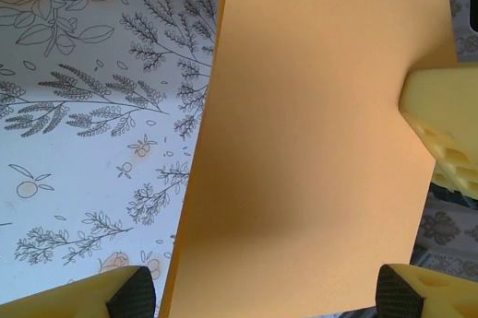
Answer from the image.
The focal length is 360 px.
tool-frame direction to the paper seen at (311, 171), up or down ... up
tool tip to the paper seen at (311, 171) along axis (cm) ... 2
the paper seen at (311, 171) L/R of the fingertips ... right
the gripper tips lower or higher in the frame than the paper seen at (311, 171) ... lower
